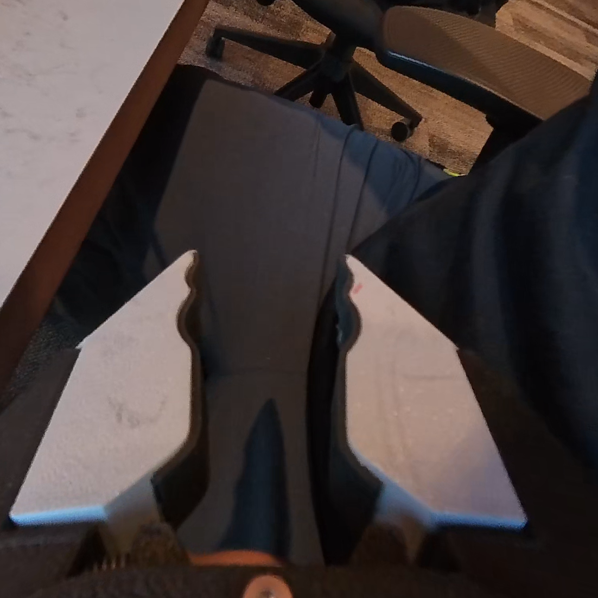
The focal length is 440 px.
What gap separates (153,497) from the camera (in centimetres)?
6.6

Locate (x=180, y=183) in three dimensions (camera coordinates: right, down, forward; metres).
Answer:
(-0.075, -0.073, 0.269)

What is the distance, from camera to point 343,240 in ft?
0.923

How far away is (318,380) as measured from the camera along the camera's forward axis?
0.222 m

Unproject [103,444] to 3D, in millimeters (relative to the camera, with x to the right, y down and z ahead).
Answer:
(-33, 24, 70)

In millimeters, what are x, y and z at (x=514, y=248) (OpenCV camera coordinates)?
(80, -19, 171)

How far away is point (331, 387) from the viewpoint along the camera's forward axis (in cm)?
20.9

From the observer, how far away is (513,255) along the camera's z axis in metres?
0.170

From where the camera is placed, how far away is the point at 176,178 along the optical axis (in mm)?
269

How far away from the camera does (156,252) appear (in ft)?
0.682

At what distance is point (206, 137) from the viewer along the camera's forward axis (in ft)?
0.955

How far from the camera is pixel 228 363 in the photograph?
0.738ft
